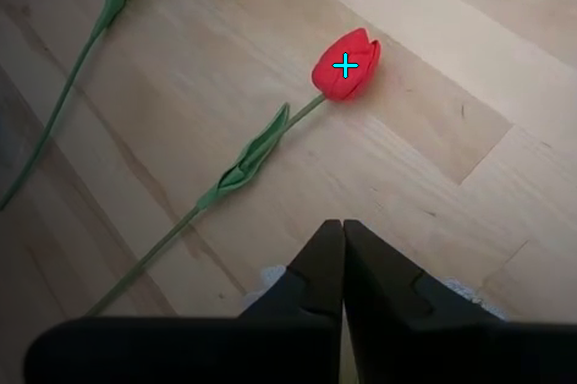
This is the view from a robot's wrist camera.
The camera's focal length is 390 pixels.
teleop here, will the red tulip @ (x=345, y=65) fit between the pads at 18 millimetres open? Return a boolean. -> false
